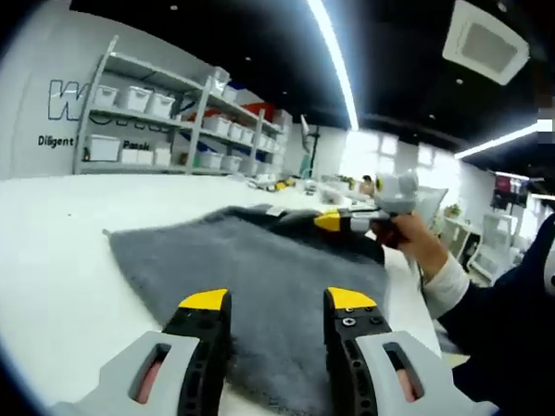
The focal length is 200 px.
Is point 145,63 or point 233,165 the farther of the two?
point 233,165

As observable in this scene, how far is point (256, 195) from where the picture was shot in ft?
2.838

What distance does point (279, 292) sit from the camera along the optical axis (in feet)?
0.663

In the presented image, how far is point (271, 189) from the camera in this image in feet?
3.558

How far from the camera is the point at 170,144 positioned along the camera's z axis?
2.373m

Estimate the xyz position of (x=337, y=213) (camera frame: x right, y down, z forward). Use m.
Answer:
(0.105, 0.010, 0.333)

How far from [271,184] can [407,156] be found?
18.874 feet

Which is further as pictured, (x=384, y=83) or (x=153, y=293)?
(x=384, y=83)

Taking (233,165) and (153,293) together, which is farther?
(233,165)

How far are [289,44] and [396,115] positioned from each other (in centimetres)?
335.8

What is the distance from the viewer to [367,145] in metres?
5.453

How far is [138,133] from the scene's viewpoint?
2041 millimetres

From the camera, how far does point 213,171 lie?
281.3cm

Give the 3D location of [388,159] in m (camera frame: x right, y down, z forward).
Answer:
(3.400, -1.454, 5.221)

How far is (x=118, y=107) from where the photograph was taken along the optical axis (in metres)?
1.351

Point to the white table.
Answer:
(39,260)

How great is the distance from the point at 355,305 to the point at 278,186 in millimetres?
1033

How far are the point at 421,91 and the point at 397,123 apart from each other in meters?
1.794
